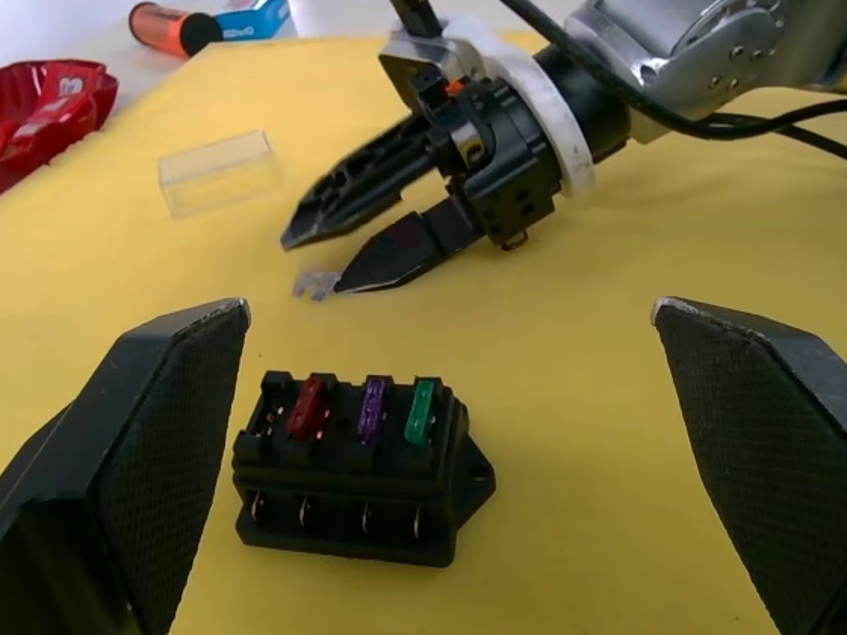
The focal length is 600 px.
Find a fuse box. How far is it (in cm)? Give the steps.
Location: (360, 473)
Endpoints: (355, 556), (373, 376)
Apparent size = √((373 − 355)² + (556 − 376)²) = 181 px
Physical size ≈ 5.0 cm
Distance from the camera = focal length × physical size / apparent size = 600 × 5.0 / 181 = 16.6 cm
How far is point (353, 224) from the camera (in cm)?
24.1
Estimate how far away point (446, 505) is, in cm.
15.8
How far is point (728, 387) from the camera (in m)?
0.080
